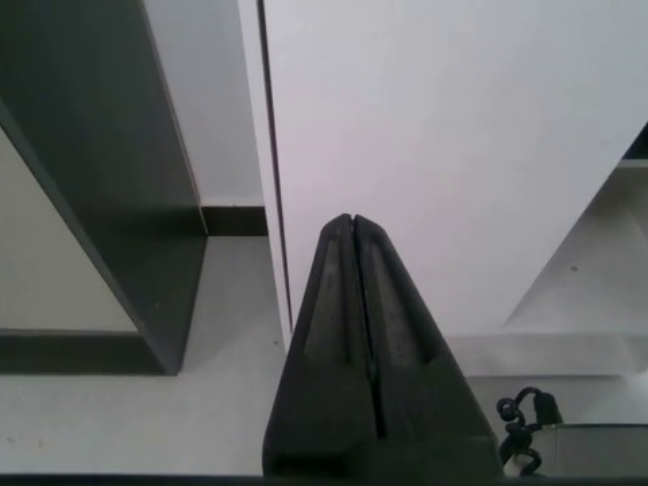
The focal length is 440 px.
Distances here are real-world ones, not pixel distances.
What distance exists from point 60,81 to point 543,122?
0.40 metres

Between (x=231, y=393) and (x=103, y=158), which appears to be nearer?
(x=103, y=158)

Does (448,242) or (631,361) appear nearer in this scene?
(448,242)

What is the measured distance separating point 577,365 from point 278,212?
52.6cm

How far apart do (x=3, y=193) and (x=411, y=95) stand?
0.36m

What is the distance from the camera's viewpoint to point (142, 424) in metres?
0.62

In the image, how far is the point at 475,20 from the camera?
273mm

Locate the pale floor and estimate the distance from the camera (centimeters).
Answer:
(224, 404), 63.7 centimeters

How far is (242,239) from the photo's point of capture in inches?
32.69

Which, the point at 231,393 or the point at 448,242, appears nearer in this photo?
the point at 448,242

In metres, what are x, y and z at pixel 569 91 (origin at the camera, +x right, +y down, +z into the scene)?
(0.175, -0.108, 0.311)

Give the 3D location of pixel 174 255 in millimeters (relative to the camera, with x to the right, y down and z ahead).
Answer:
(-225, 20, 654)

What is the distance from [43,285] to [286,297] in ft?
0.90

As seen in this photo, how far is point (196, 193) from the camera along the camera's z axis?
2.477 ft

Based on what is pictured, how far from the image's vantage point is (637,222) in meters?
0.64

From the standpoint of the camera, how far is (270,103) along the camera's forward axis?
32.0cm

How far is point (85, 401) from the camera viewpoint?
0.64 m

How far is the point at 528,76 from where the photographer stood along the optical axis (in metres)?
0.30
